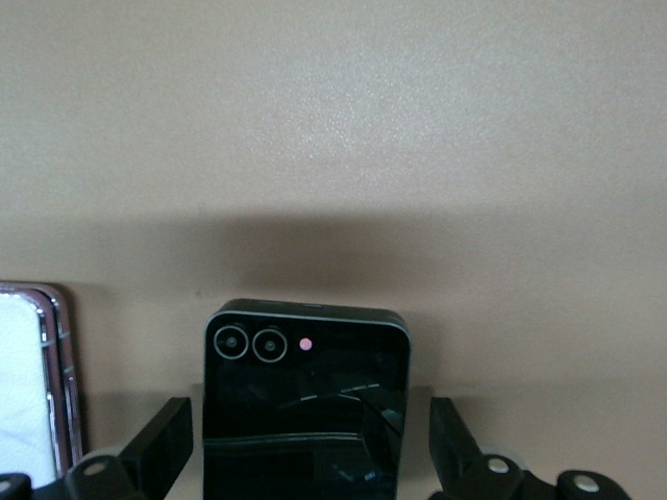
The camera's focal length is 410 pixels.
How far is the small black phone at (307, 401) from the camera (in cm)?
14.1
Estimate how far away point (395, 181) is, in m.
0.141
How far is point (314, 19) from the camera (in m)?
0.132
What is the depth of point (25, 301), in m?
0.134
